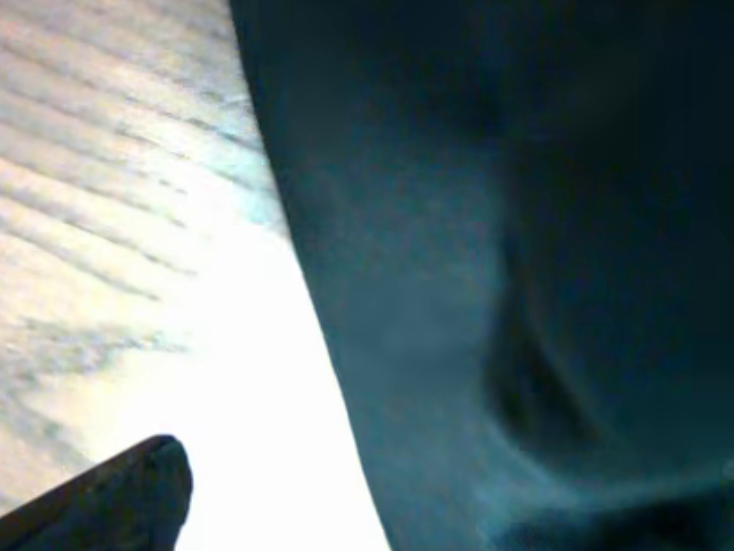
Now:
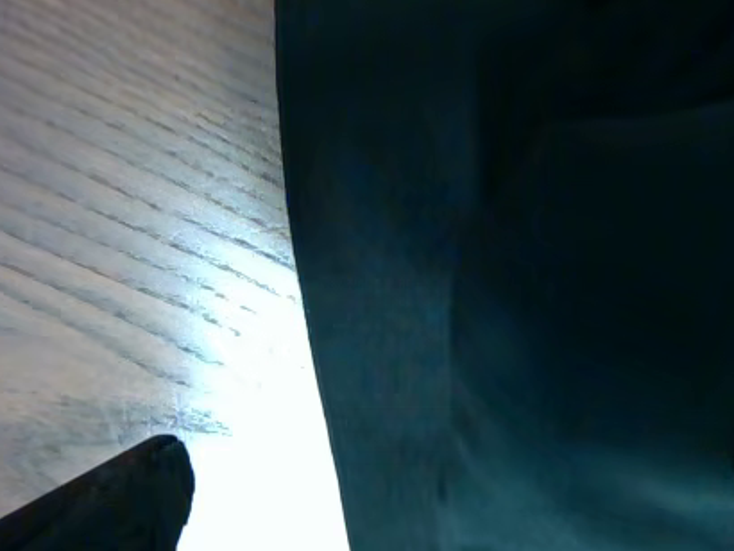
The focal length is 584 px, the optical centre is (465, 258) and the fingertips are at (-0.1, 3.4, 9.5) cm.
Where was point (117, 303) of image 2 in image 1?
[65, 207]
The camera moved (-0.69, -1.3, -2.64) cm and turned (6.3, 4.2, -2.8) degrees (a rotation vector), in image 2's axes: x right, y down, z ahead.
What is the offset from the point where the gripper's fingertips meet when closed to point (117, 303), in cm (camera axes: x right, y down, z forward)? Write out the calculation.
Same point in image 1: (65, 207)
Lens distortion: small
Without the rotation = (65, 207) rotated by (-6.3, -4.2, 2.8) degrees = (3, 249)
Disparity in x = 3 − 117 = -114 px
Pixels from centre = 3 − 465 = -462 px
Depth = (focal length × move right − pixels from centre × move ahead) ÷ disparity = (584 × (-0.69) − (-462) × (-2.64)) ÷ (-114) = (-402.96 − 1219.68) ÷ (-114) = -1622.64 ÷ (-114) = 14.2 cm
Right of the camera = (x − centre x) × depth ÷ focal length = (117 − 465) × 14.2 ÷ 584 = -8.5 cm
Down from the camera = (y − centre y) × depth ÷ focal length = (303 − 258) × 14.2 ÷ 584 = 1.1 cm
From the fingertips = (right, down, depth) − fingertips = (-8.5, 1.1, 14.2) − (-0.1, 3.4, 9.5) = (-8.4, -2.3, 4.7) cm
Between the fingers? no
